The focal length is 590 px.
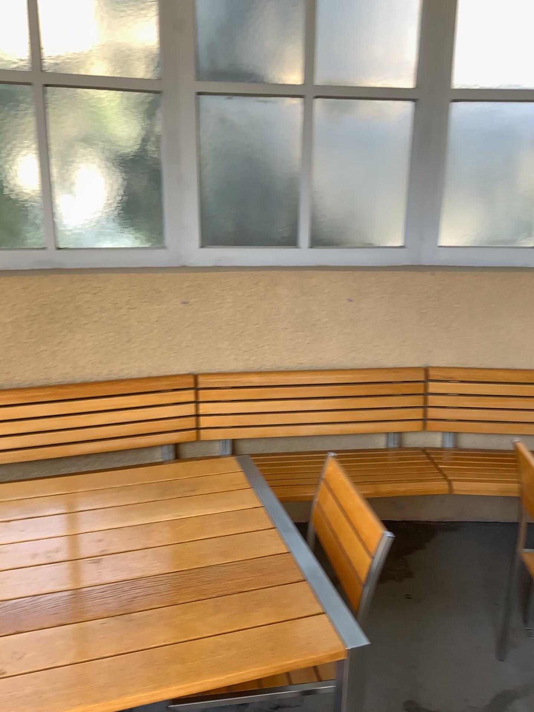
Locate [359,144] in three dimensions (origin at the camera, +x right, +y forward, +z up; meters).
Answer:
(0.43, 2.71, 0.93)

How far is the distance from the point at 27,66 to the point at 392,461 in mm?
2209

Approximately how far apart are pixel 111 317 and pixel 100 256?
0.27 meters

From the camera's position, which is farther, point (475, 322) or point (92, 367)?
point (475, 322)

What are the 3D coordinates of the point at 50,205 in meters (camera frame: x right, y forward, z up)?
(-0.92, 2.51, 0.60)

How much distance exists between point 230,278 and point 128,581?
1531 millimetres

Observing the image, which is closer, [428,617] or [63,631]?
[63,631]

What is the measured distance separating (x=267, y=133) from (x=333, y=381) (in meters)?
1.16

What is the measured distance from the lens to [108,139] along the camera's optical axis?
253 cm

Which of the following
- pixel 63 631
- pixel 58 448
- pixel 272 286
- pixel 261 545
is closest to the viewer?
pixel 63 631

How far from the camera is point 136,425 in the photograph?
8.49ft

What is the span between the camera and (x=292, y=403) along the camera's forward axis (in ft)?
8.93

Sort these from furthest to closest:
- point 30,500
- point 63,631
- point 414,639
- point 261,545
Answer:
point 414,639 > point 30,500 > point 261,545 > point 63,631

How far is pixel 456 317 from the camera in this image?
277 cm

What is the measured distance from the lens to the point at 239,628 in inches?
47.9

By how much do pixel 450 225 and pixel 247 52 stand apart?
121cm

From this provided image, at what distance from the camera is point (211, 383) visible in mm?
2641

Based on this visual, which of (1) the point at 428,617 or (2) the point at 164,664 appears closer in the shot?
(2) the point at 164,664

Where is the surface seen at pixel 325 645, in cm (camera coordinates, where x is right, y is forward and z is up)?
(12, 118, -59)

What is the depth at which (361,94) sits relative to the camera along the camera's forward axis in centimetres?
264

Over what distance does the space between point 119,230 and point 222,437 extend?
103 cm

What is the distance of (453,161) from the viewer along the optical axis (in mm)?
2764

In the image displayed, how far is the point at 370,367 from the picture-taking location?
2.82 metres
